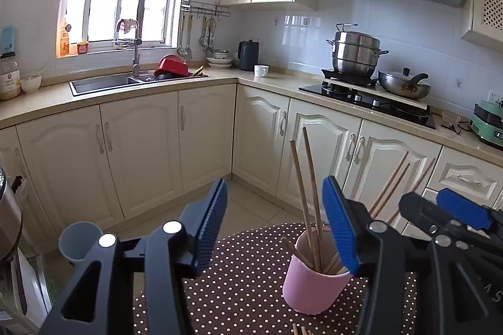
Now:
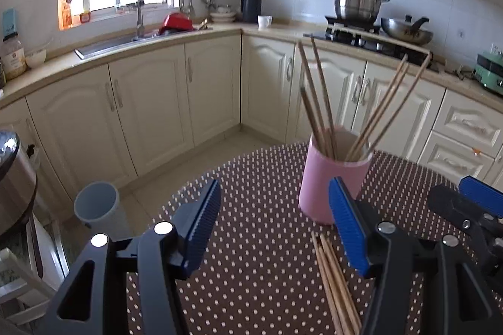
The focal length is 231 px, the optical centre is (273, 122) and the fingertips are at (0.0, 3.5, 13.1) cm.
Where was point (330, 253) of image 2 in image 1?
out of view
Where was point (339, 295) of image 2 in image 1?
out of view
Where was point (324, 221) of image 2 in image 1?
[306, 312]
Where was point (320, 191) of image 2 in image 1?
[303, 288]
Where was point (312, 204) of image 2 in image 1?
[296, 298]
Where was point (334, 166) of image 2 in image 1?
[315, 277]
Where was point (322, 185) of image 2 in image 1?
[305, 284]
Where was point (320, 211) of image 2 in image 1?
[303, 304]
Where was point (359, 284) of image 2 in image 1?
out of view
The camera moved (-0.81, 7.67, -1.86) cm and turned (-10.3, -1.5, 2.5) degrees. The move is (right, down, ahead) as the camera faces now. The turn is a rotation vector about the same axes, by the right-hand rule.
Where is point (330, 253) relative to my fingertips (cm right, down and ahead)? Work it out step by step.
Match in image 1: out of view, so can't triangulate
Estimated depth ≈ 24.8 cm
Right of the camera ≈ 7.1 cm
Down from the camera ≈ 16.3 cm
Offset = (right, down, depth) - fingertips = (7.1, 16.3, 24.8) - (0.0, 3.5, 13.1) = (7.1, 12.8, 11.7) cm
If I closed now, would that point be between the fingertips? no
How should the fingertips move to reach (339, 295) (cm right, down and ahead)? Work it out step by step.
Match in image 1: out of view, so can't triangulate
Estimated depth ≈ 19.9 cm
Right of the camera ≈ 7.5 cm
Down from the camera ≈ 19.5 cm
Offset = (right, down, depth) - fingertips = (7.5, 19.5, 19.9) - (0.0, 3.5, 13.1) = (7.5, 16.0, 6.8) cm
If I closed now, would that point be between the fingertips? no
